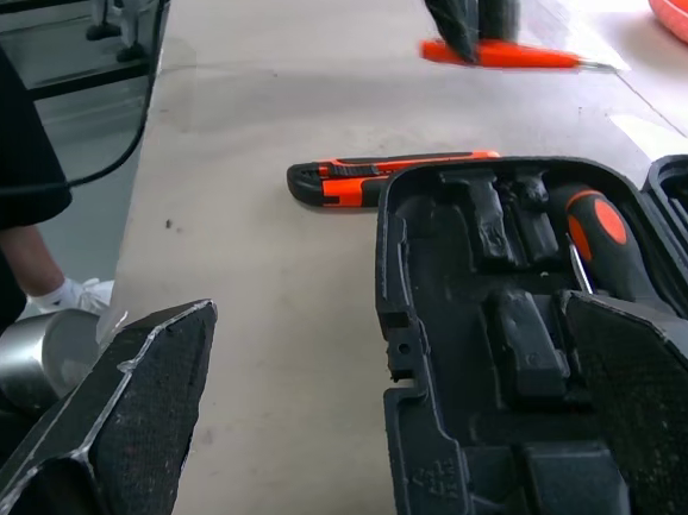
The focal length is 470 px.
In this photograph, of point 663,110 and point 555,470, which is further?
point 663,110

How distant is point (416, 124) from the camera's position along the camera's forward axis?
0.330 m

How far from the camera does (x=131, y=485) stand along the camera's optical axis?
6.3cm

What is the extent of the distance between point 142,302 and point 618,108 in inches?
13.36

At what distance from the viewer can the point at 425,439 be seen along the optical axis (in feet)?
0.541

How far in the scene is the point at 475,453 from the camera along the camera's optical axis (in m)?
0.171

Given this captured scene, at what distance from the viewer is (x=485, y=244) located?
23.2 cm

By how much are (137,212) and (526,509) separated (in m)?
0.256

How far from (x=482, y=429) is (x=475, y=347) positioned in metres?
0.037

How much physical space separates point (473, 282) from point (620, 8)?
381 millimetres

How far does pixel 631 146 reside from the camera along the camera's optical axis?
0.302 metres

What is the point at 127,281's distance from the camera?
251mm

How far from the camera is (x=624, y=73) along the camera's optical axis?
0.364 meters

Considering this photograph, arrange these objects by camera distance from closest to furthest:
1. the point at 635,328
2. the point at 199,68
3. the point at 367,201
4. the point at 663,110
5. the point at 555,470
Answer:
the point at 635,328, the point at 555,470, the point at 367,201, the point at 663,110, the point at 199,68

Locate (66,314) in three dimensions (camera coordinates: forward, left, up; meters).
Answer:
(0.390, 0.233, -0.048)

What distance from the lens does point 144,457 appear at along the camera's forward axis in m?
0.067

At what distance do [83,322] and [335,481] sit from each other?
0.302 m

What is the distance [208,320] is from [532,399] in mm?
140

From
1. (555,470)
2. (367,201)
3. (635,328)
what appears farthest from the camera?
(367,201)

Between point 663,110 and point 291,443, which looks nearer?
point 291,443

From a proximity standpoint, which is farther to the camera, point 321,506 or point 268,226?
point 268,226

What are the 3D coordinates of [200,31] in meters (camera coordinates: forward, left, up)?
(0.443, 0.136, 0.215)

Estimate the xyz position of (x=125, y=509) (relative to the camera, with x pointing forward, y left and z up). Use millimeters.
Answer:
(61, 29, -33)
